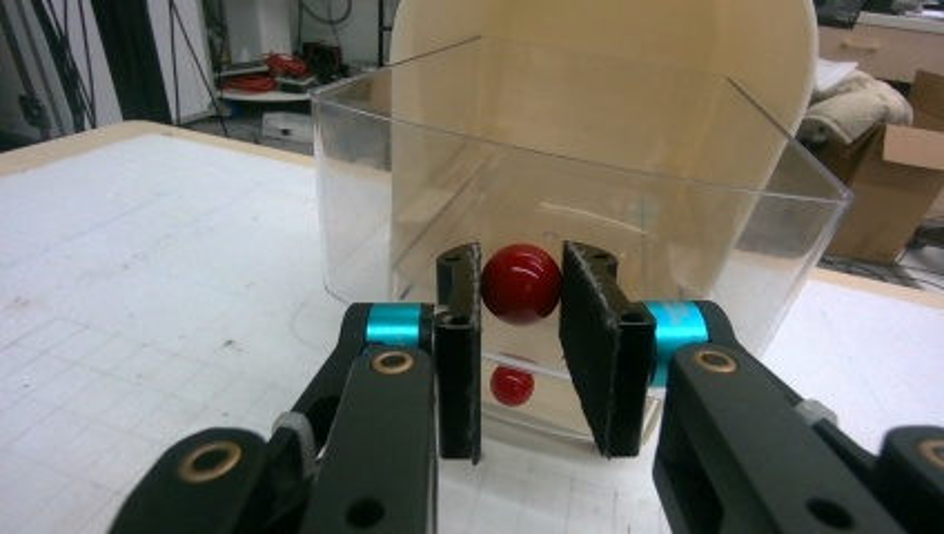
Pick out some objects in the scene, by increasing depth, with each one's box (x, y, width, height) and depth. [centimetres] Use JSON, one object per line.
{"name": "beige cloth", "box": [802, 69, 111, 76], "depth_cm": 152.1}
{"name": "cardboard box", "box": [817, 71, 127, 194], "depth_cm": 160.2}

